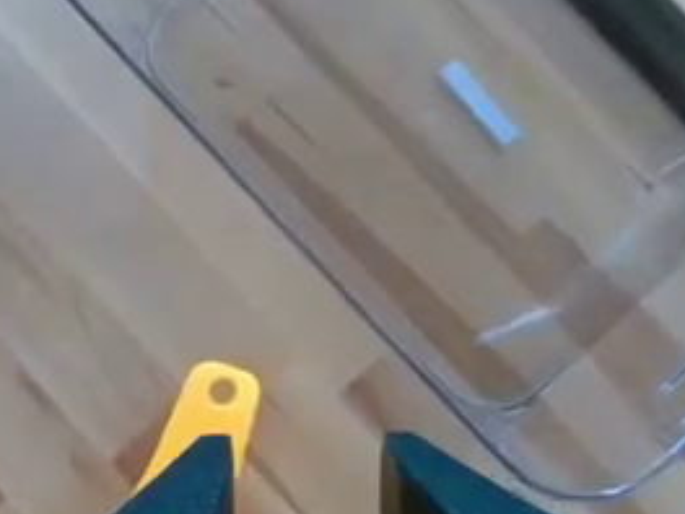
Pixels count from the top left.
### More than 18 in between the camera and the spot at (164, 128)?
no

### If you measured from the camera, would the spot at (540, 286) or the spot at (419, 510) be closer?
the spot at (419, 510)

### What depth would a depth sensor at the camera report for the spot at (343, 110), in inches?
14.3 in

